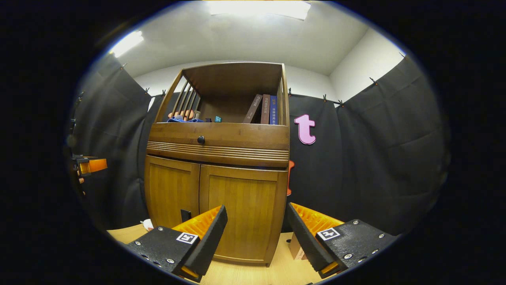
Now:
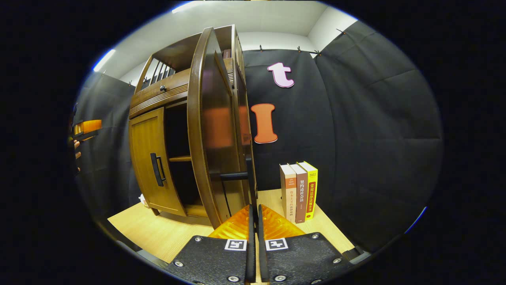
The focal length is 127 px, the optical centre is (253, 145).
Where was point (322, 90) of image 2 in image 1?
[338, 148]
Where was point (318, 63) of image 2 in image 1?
[339, 116]
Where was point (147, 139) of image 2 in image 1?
[173, 189]
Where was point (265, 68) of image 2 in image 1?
[291, 119]
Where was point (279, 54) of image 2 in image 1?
[306, 102]
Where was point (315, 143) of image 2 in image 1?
[322, 199]
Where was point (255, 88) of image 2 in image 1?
hidden
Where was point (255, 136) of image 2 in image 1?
hidden
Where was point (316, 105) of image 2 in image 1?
[331, 163]
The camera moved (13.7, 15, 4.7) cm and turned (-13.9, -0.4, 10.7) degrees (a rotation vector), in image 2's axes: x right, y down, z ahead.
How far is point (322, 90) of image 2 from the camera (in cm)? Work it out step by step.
Match in image 1: (338, 148)
Lens distortion: too large to triangulate
Estimated depth ≈ 71.6 cm
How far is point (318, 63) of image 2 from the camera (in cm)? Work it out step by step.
Match in image 1: (339, 116)
Lens distortion: too large to triangulate
Estimated depth ≈ 75.6 cm
